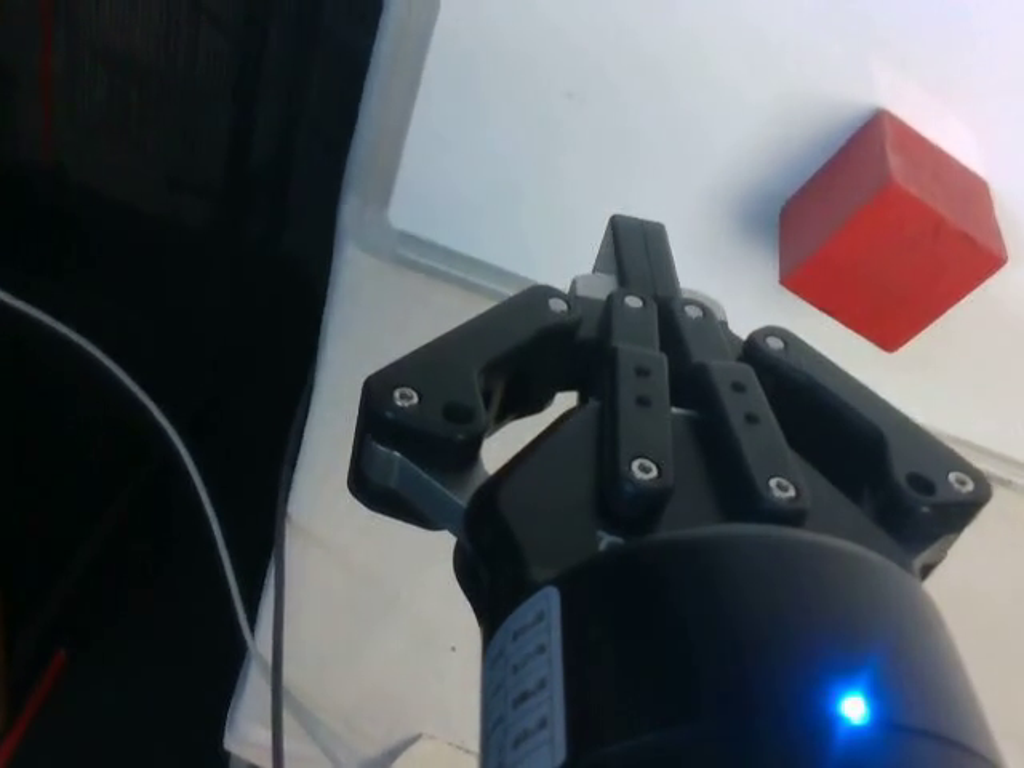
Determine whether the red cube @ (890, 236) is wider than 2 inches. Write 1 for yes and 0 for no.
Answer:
1
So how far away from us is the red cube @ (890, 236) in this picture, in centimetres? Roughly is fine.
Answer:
30 centimetres
